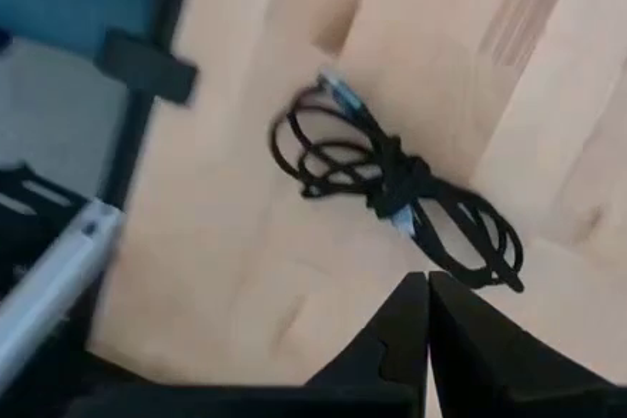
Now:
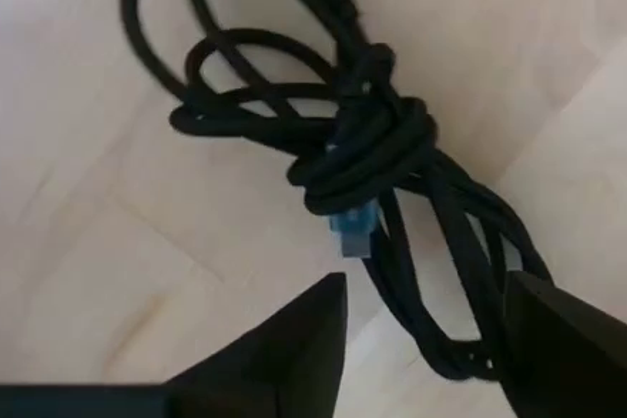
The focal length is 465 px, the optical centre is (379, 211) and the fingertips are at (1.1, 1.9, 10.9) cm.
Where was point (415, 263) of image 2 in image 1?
[438, 233]
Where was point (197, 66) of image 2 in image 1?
[303, 166]
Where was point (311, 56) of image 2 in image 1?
[359, 148]
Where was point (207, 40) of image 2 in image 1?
[305, 152]
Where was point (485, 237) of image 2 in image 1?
[469, 212]
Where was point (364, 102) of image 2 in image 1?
[392, 164]
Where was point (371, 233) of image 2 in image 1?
[412, 222]
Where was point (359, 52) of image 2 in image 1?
[384, 144]
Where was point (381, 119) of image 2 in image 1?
[402, 169]
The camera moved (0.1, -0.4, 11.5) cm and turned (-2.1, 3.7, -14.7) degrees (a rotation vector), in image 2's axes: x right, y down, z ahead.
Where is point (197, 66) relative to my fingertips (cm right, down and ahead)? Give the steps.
Same point in image 1: (303, 166)
Lens distortion: small
Corrected for the turn = (303, 166) rotated by (2.1, -3.7, 14.7) degrees = (288, 126)
Parallax in x = 288 - 197 = 91 px
Pixels from centre = 288 - 379 = -91 px
Depth = (focal length * move right - pixels from centre * move ahead) / parallax = (465 * 0.1 - (-91) * 11.5) / 91 = (46.5 - (-1046.5)) / 91 = 1093 / 91 = 12.0 cm
Right of the camera = (x - centre x) * depth / focal length = (197 - 379) * 12.0 / 465 = -4.7 cm
Down from the camera = (y - centre y) * depth / focal length = (66 - 211) * 12.0 / 465 = -3.7 cm
From the fingertips = (right, down, depth) - fingertips = (-4.7, -3.7, 12.0) - (1.1, 1.9, 10.9) = (-5.8, -5.6, 1.1) cm
Between the fingers? no
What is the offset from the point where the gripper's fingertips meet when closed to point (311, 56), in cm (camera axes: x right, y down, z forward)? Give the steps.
Same point in image 1: (359, 148)
Lens distortion: small
Corrected for the turn = (359, 148) rotated by (2.1, -3.7, 14.7) degrees = (348, 124)
Parallax in y = 124 - 56 = 68 px
Pixels from centre = 124 - 211 = -87 px
Depth = (focal length * move down - pixels from centre * move ahead) / parallax = (465 * (-0.4) - (-87) * 11.5) / 68 = (-186 - (-1000.5)) / 68 = 814.5 / 68 = 12.0 cm
Right of the camera = (x - centre x) * depth / focal length = (311 - 379) * 12.0 / 465 = -1.8 cm
Down from the camera = (y - centre y) * depth / focal length = (56 - 211) * 12.0 / 465 = -4.0 cm
From the fingertips = (right, down, depth) - fingertips = (-1.8, -4.0, 12.0) - (1.1, 1.9, 10.9) = (-2.9, -5.9, 1.1) cm
Between the fingers? no
